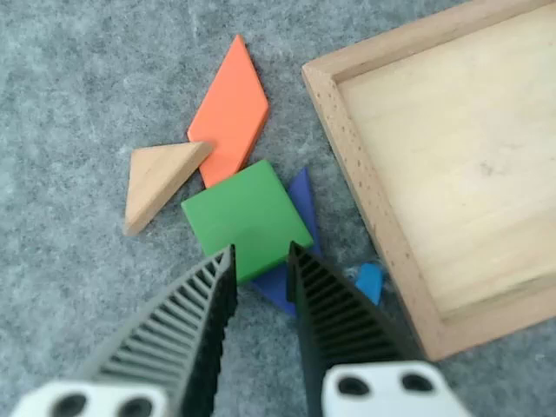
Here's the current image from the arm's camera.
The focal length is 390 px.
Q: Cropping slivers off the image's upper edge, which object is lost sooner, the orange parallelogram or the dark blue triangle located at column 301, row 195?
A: The orange parallelogram
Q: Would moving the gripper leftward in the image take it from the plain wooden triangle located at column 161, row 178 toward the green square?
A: No
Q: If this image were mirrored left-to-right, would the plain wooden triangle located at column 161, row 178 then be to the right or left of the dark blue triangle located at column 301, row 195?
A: Right
